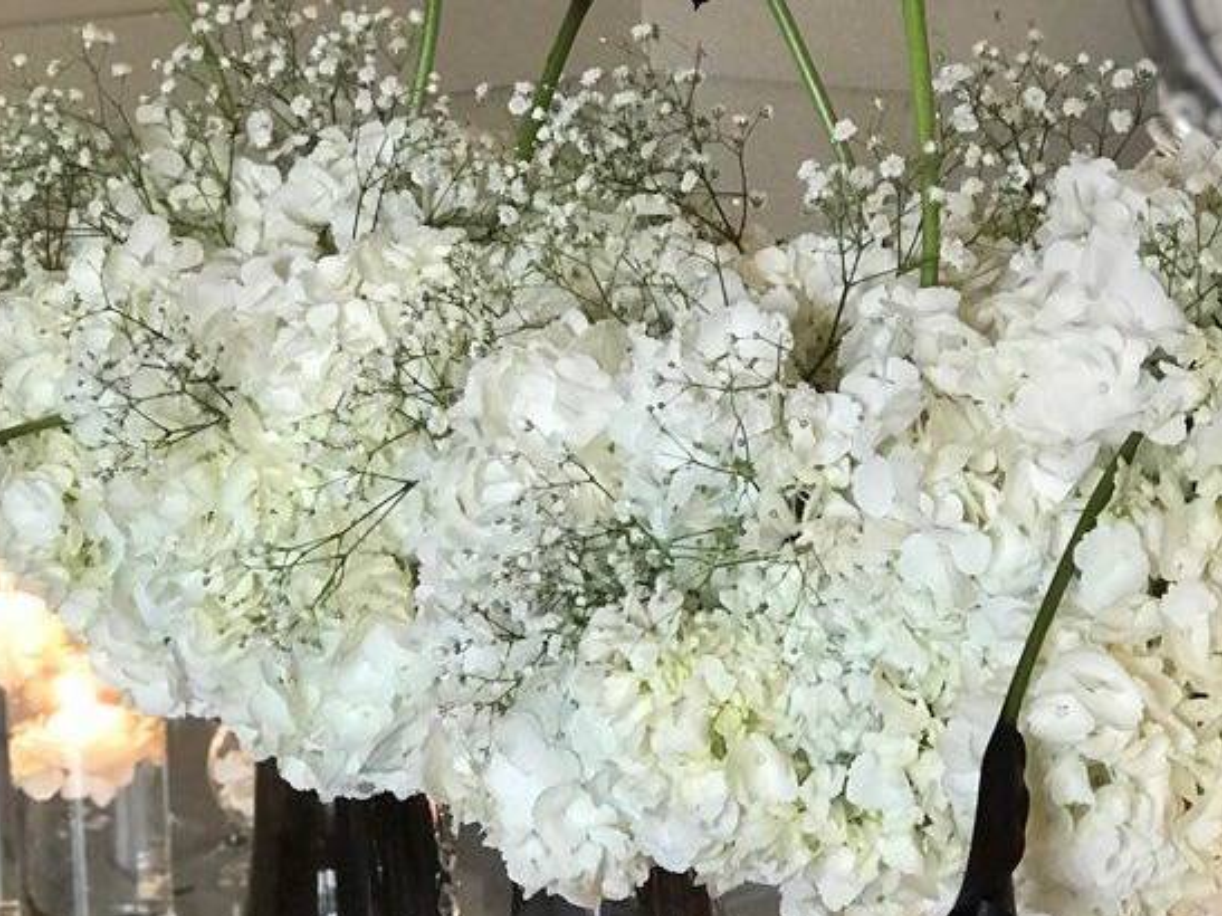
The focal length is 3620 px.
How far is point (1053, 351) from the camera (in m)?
1.304
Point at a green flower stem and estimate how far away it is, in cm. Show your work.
Position in the image: (1064, 579)
Opposite edges: (999, 724), (1131, 434)
Size in the image = √((1131 − 999)² + (724 − 434)²) = 319 px
True size ≈ 11.4 cm
Depth = focal length × true size / size in the image = 3620 × 11.4 / 319 = 129.4 cm
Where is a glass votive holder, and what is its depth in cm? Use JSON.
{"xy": [92, 843], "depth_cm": 190.1}
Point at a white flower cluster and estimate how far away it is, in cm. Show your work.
Position in the image: (249, 452)
Opposite edges: (208, 713), (336, 130)
Size in the image = √((336 − 208)² + (713 − 130)²) = 597 px
True size ≈ 25.7 cm
Depth = focal length × true size / size in the image = 3620 × 25.7 / 597 = 155.8 cm
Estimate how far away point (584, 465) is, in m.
1.403
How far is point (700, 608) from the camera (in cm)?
138.1
